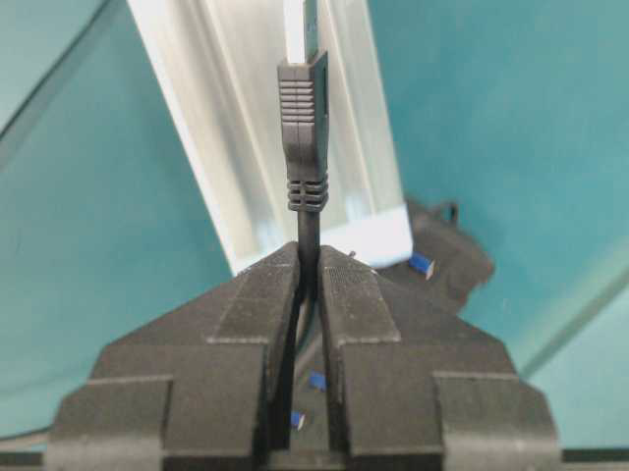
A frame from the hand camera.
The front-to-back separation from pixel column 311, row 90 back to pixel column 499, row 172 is 4.9 inches.
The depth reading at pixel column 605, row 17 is 8.8 inches.
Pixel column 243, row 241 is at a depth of 8.7 inches.
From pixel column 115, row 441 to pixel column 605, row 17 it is 8.6 inches.
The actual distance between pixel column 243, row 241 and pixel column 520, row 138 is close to 4.4 inches.
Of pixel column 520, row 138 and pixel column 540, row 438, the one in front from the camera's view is pixel column 540, row 438.
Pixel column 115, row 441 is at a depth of 3.1 inches.
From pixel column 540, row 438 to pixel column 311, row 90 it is 2.9 inches.
